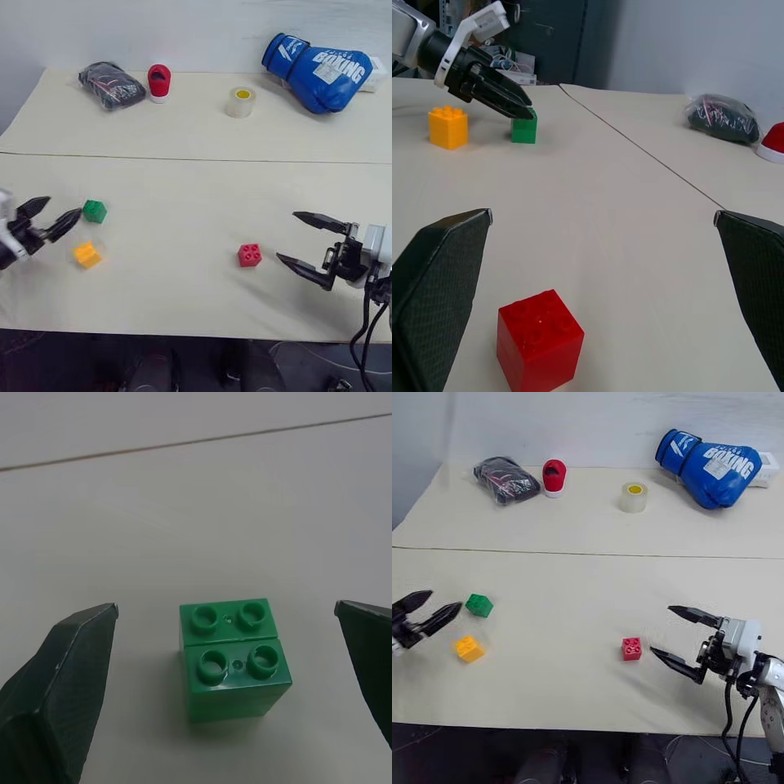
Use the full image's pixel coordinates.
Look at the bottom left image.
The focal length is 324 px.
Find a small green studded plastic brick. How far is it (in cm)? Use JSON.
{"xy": [234, 655], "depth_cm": 10.0}
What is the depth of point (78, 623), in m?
0.073
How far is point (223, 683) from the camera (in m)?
0.095
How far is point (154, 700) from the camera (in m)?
0.117
